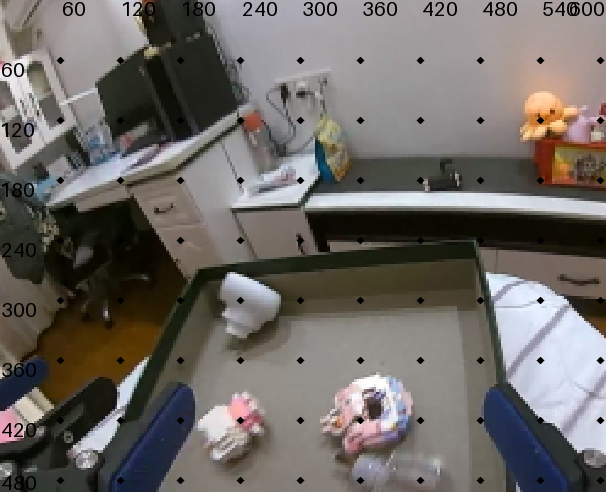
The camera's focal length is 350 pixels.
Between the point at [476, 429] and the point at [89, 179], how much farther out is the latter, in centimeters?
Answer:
137 cm, approximately.
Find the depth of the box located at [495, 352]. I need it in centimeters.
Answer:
Roughly 19 cm.
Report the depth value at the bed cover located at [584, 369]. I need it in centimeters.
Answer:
Maybe 19 cm.
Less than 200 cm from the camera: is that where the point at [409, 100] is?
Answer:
yes
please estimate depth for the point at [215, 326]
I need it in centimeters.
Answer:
About 36 cm.
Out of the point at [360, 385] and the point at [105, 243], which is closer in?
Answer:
The point at [360, 385] is nearer the lens.
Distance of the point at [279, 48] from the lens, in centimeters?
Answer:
The camera is 121 cm from the point at [279, 48].
